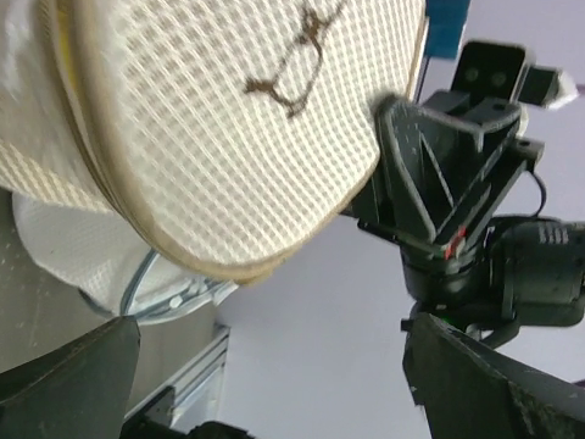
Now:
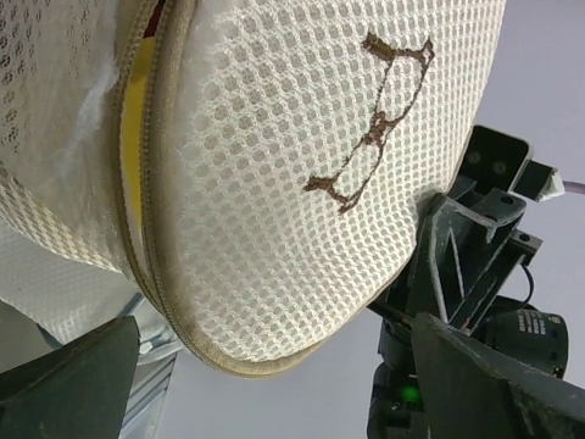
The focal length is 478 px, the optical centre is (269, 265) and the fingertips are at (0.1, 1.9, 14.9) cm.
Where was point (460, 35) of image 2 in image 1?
out of view
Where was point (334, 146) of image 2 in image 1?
[266, 47]
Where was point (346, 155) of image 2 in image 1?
[281, 56]
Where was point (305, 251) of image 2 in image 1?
[258, 157]
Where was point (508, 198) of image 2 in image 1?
[501, 105]
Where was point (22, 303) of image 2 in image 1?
[55, 263]
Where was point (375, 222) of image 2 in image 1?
[329, 127]
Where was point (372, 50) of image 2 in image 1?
out of view
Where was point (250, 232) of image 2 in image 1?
[196, 137]
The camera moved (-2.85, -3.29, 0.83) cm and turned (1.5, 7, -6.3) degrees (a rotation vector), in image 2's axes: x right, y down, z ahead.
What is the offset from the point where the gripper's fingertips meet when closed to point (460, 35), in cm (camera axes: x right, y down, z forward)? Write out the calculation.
Match in image 1: out of view, so can't triangulate
Estimated depth ~ 15.8 cm
Right of the camera = (x - centre x) * depth / focal length = (460 - 269) * 15.8 / 478 = 6.3 cm
Down from the camera = (y - centre y) * depth / focal length = (35 - 265) * 15.8 / 478 = -7.6 cm
From the fingertips = (right, down, depth) - fingertips = (6.3, -7.6, 15.8) - (0.1, 1.9, 14.9) = (6.2, -9.5, 0.9) cm
Between the fingers? no
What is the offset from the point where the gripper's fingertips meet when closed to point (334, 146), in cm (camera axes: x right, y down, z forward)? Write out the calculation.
Match in image 1: (266, 47)
Lens distortion: small
With the camera's turn undone = (266, 47) rotated by (-1.5, -7, 6.3) degrees = (231, 59)
Shift in x = 231 - 334 = -103 px
Pixels from centre = 231 - 269 = -38 px
Depth = (focal length * move right - pixels from centre * move ahead) / shift = (478 * (-2.85) - (-38) * 0.83) / (-103) = (-1362.3 - (-31.54)) / (-103) = -1330.76 / (-103) = 12.9 cm
Right of the camera = (x - centre x) * depth / focal length = (334 - 269) * 12.9 / 478 = 1.8 cm
Down from the camera = (y - centre y) * depth / focal length = (146 - 265) * 12.9 / 478 = -3.2 cm
From the fingertips = (right, down, depth) - fingertips = (1.8, -3.2, 12.9) - (0.1, 1.9, 14.9) = (1.7, -5.1, -2.0) cm
Between the fingers? no
